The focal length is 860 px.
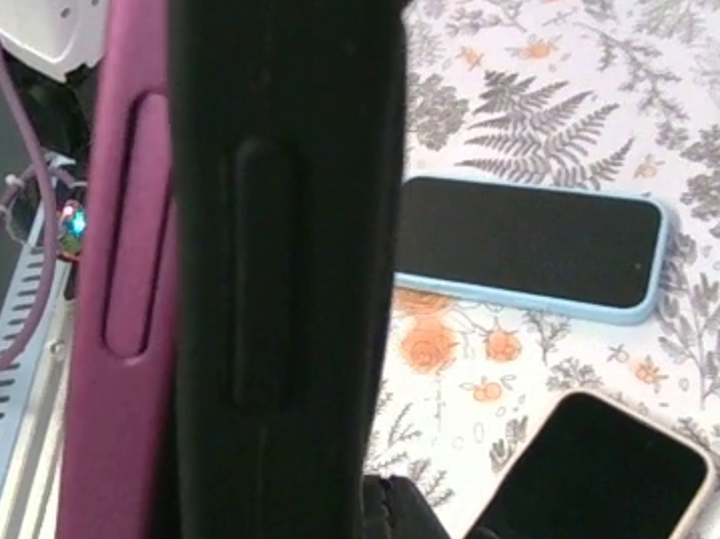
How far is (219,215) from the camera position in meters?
0.052

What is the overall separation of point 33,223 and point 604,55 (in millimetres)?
397

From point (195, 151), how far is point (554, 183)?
470 mm

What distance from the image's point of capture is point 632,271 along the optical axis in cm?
44.4

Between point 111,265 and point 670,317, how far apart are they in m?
0.414

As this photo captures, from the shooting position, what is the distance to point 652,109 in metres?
0.518

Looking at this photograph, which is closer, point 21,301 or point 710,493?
point 710,493

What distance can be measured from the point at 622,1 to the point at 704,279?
22.7 cm

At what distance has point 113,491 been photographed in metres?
0.066

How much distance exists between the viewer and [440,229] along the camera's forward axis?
488 mm

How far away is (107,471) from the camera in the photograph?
0.065 metres

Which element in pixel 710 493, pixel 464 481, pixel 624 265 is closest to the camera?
pixel 710 493

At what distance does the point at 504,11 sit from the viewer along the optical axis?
1.968ft

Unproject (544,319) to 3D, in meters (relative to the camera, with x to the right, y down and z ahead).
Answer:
(0.094, 0.025, 0.454)

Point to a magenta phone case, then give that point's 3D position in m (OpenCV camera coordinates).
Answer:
[117, 261], at (-0.018, -0.001, 0.061)

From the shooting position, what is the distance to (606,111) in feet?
1.726

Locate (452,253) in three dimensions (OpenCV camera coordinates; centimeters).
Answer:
(4.9, -0.9, 47.7)

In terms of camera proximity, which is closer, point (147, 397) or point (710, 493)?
point (147, 397)

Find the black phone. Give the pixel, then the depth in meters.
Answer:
(309, 141), 0.051 meters
